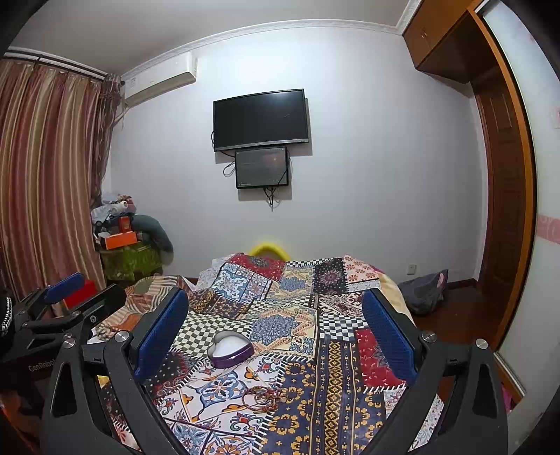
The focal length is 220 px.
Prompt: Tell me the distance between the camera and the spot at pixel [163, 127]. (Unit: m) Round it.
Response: 1.7 m

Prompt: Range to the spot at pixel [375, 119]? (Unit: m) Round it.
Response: 1.4 m

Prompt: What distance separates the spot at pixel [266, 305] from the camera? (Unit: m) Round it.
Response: 0.7 m

